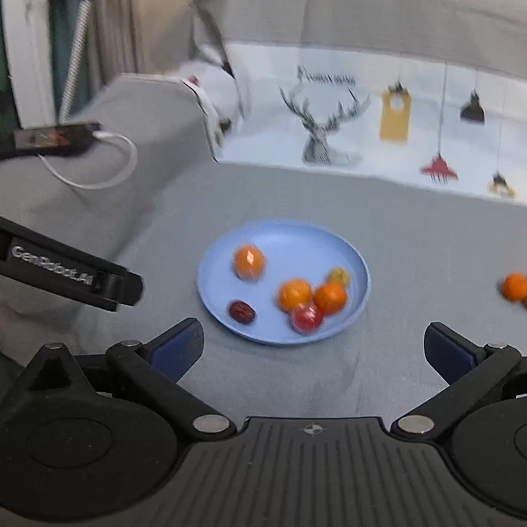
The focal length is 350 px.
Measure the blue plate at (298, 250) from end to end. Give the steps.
Physical size: about 19.6 cm
Opposite edges: (197, 282), (370, 282)
Apparent size = 370 - 197 = 173 px
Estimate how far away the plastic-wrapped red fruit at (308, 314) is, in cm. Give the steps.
Physical size: about 3.2 cm
Opposite edges: (295, 330), (316, 306)
Apparent size = sqrt((316 - 295)^2 + (330 - 306)^2) = 32 px
Distance from the camera = focal length * physical size / apparent size = 350 * 3.2 / 32 = 35.0 cm
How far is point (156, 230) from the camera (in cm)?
47.9
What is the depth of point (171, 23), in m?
0.698
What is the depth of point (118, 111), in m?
0.434
